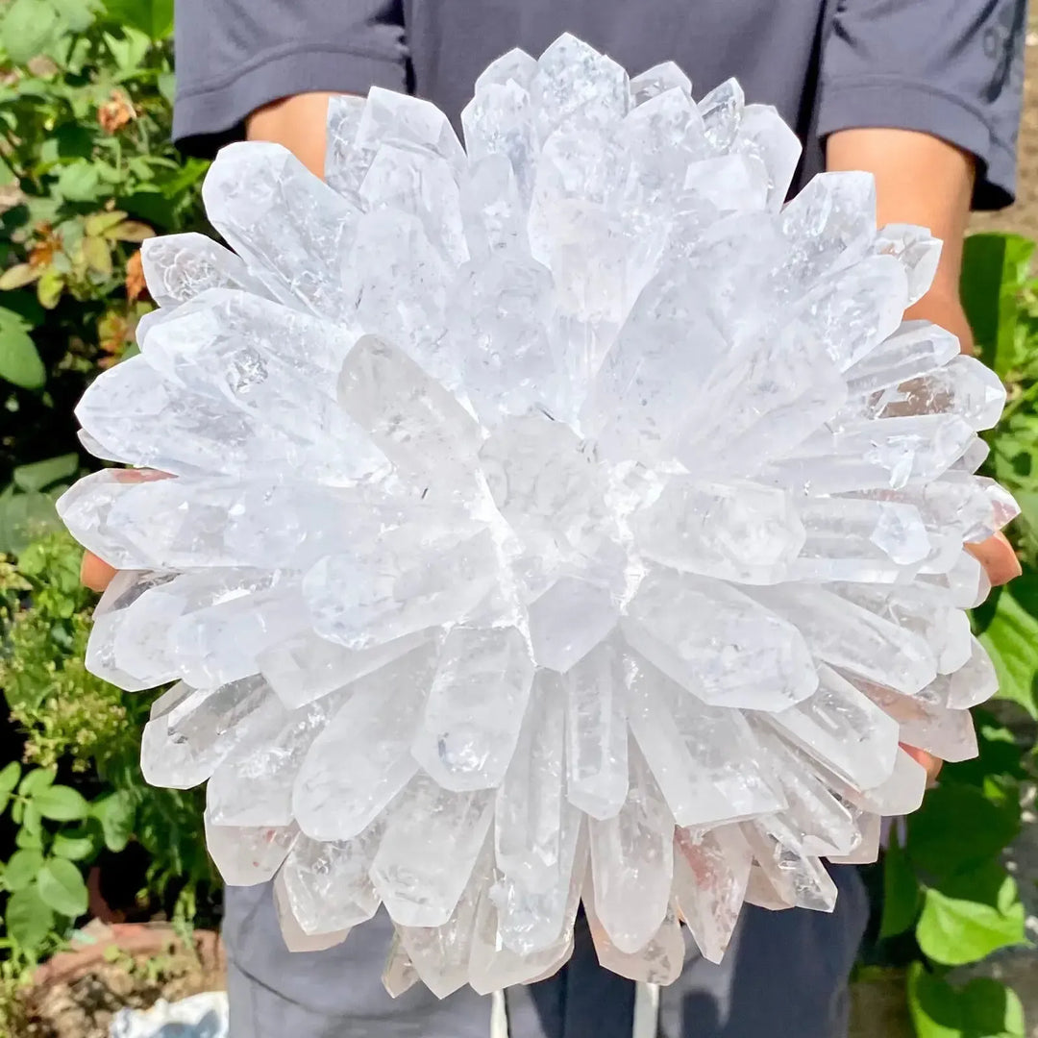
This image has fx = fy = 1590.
* **depth of the pointed crystal spike located at (x=634, y=863):** 50 centimeters
